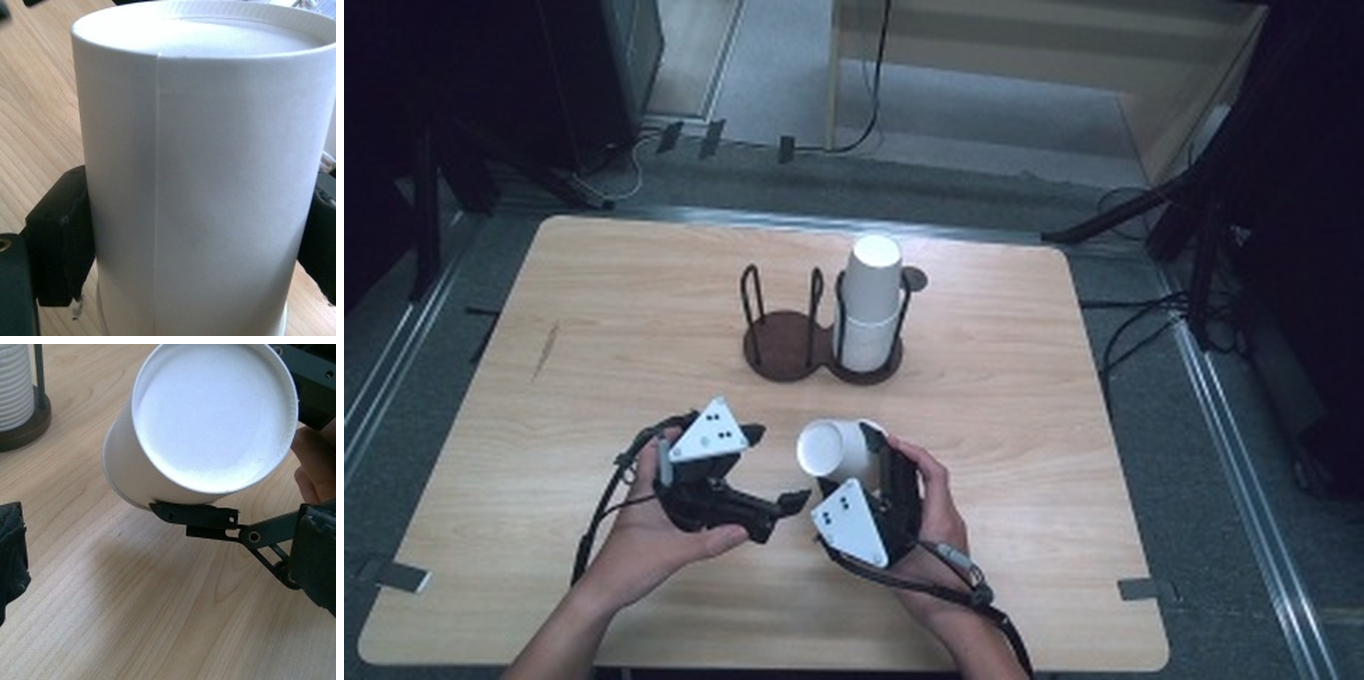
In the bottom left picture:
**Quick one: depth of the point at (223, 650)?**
0.188 m

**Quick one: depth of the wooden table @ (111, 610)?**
0.184 m

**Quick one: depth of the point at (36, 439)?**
0.262 m

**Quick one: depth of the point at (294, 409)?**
0.106 m

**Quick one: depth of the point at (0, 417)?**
0.231 m

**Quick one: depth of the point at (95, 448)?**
0.272 m

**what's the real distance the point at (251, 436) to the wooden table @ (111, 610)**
0.132 m

